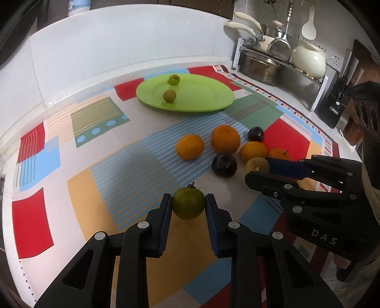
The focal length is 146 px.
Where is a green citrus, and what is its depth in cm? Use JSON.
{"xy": [188, 203], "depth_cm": 10.7}
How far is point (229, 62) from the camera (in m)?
0.528
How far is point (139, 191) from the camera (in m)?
0.156
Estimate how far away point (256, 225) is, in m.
0.137
